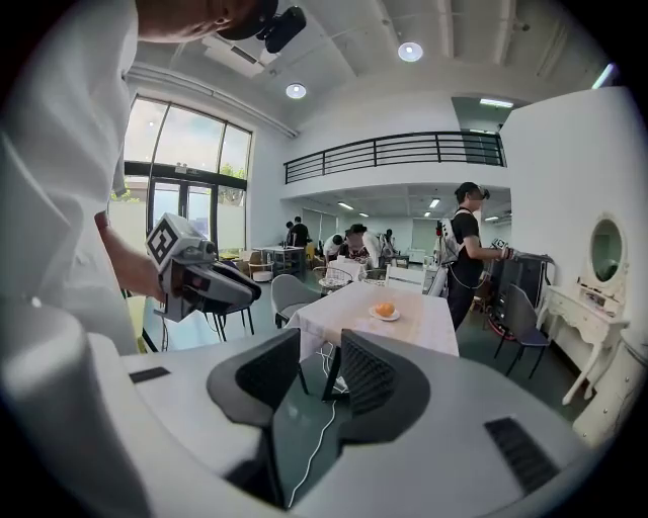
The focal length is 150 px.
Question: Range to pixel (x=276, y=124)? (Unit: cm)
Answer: I'd estimate 398.3 cm.

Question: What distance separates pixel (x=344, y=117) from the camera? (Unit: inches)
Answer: 141.6 in from the camera.

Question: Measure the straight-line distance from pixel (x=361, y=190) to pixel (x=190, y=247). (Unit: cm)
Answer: Close to 476.7 cm.

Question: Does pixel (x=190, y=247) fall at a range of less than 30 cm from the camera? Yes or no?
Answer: Yes.

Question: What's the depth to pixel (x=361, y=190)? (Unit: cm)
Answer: It's roughly 432.7 cm from the lens.

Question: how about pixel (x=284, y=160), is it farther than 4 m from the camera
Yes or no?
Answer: Yes.

